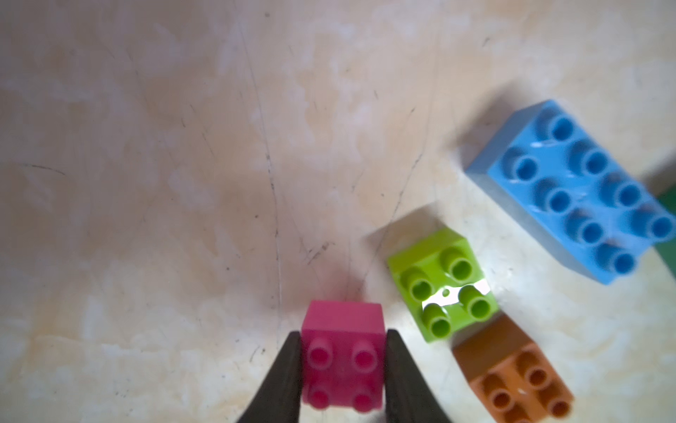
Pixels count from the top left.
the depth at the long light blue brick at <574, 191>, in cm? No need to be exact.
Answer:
~9 cm
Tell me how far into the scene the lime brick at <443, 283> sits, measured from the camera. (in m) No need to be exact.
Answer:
~0.09 m
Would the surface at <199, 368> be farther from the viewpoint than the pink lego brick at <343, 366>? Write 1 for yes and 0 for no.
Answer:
1
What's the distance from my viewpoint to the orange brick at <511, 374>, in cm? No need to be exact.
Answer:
~10 cm
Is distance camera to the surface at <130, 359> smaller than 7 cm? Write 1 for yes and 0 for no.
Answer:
0
